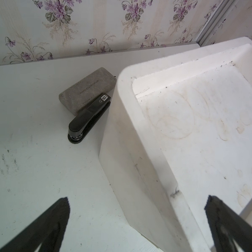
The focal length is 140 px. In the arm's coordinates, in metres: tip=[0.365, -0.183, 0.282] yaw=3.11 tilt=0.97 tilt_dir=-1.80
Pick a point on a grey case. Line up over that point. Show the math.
Grey case: at (85, 89)
Spot straight below the gripper: (106, 202)
Error right in the image ≈ -0.086 m
Error up in the image ≈ 0.258 m
Image right, in the arm's axes = (cos(yaw), sin(yaw)) = (cos(3.11), sin(3.11)) = (-1.000, 0.032)
Image up, in the arm's axes = (-sin(yaw), cos(yaw)) = (-0.032, -1.000)
Move = error right * image right + error up * image up = -0.086 * (-1.000, 0.032) + 0.258 * (-0.032, -1.000) = (0.078, -0.261) m
New position = tip + move = (0.365, -0.183) + (0.078, -0.261) = (0.443, -0.444) m
Length of the move = sqrt(0.078^2 + (-0.261)^2) = 0.272 m
Lined up before the move (within 0.02 m)? 0.272 >= 0.02, so no
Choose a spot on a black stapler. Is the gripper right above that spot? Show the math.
Black stapler: at (87, 118)
Spot straight below the gripper: (106, 202)
Error right in the image ≈ -0.065 m
Error up in the image ≈ 0.167 m
Image right, in the arm's axes = (cos(yaw), sin(yaw)) = (cos(3.11), sin(3.11)) = (-1.000, 0.032)
Image up, in the arm's axes = (-sin(yaw), cos(yaw)) = (-0.032, -1.000)
Move = error right * image right + error up * image up = -0.065 * (-1.000, 0.032) + 0.167 * (-0.032, -1.000) = (0.060, -0.169) m
New position = tip + move = (0.365, -0.183) + (0.060, -0.169) = (0.425, -0.352) m
Length of the move = sqrt(0.060^2 + (-0.169)^2) = 0.179 m
Lined up (within 0.02 m)? 0.179 >= 0.02, so no
